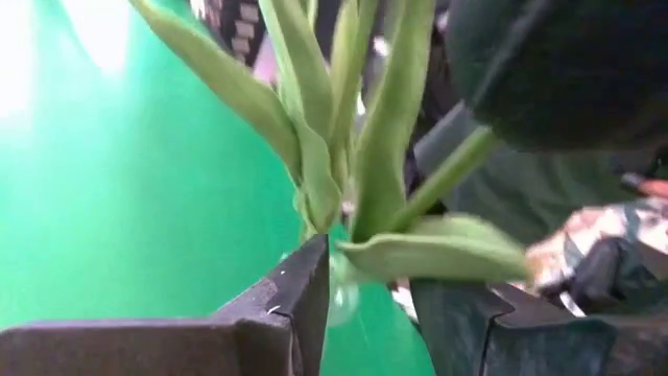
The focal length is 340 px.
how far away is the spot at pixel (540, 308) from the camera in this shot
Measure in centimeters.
Close to 6.0 centimeters.

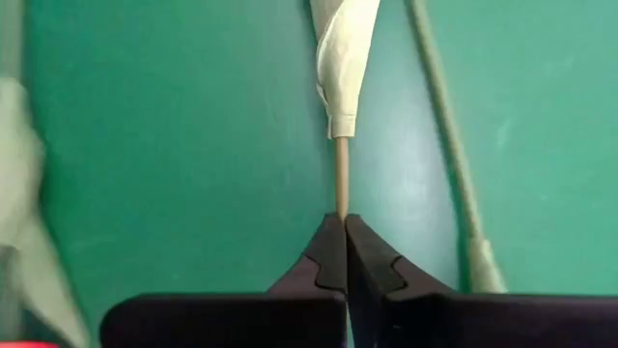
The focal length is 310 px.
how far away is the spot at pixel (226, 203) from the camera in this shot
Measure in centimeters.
Close to 13.4 centimeters.

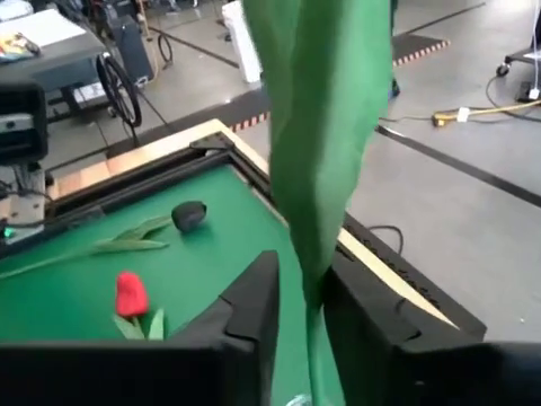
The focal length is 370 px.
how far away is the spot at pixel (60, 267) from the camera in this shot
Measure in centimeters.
Close to 45.2 centimeters.

